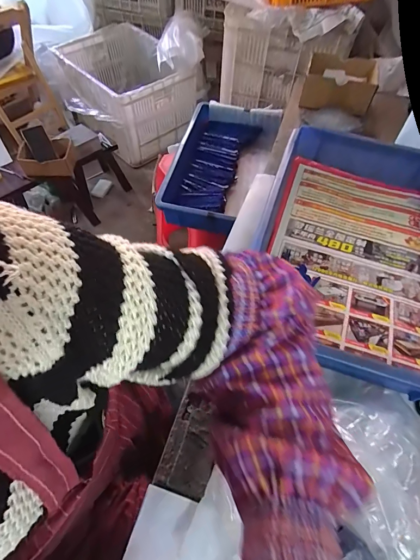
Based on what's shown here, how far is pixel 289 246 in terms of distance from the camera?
49.9 centimetres

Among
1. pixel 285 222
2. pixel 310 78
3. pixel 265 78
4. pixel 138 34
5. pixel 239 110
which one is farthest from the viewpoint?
pixel 138 34

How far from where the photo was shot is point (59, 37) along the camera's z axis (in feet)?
4.840

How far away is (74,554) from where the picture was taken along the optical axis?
1.109 feet

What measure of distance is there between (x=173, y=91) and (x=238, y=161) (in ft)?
2.545

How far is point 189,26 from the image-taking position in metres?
1.303

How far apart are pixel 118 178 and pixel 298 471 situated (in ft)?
4.721

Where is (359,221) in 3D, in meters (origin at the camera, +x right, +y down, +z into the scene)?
(0.259, -0.101, 0.528)

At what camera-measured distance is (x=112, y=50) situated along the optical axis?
155.5 centimetres

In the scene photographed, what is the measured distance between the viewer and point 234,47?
1112mm

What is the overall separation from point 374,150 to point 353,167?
4.3cm

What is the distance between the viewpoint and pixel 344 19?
37.35 inches

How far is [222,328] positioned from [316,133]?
502mm

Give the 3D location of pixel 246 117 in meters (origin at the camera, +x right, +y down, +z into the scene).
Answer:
(0.105, -0.466, 0.871)

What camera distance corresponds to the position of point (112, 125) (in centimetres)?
136.5

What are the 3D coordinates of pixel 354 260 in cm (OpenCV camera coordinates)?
(23.0, -3.1, 48.4)

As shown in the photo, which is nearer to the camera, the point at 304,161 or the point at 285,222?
the point at 285,222

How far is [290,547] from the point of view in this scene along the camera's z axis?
15.3 centimetres

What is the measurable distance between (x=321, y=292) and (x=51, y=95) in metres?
1.766

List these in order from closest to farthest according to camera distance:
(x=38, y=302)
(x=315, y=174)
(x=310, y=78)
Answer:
(x=38, y=302) < (x=315, y=174) < (x=310, y=78)

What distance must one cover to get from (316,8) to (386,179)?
0.788 metres

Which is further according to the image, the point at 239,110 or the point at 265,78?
the point at 265,78

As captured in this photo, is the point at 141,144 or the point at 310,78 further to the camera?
the point at 141,144
